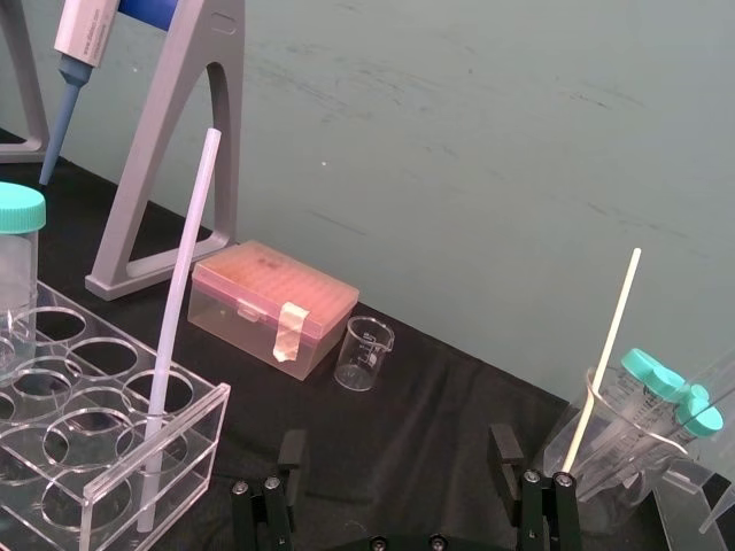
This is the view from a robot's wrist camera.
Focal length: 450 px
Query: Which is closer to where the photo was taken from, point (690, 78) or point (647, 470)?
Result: Point (647, 470)
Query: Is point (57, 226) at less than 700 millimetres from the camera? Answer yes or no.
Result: Yes
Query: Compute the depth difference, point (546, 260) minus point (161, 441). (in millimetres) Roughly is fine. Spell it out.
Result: Five hundred eleven millimetres
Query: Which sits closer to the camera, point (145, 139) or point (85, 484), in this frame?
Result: Point (85, 484)
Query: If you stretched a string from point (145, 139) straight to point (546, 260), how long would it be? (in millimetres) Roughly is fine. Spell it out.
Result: Five hundred seventy millimetres
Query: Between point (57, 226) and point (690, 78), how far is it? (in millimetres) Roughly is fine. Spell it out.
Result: Seven hundred fifty-one millimetres
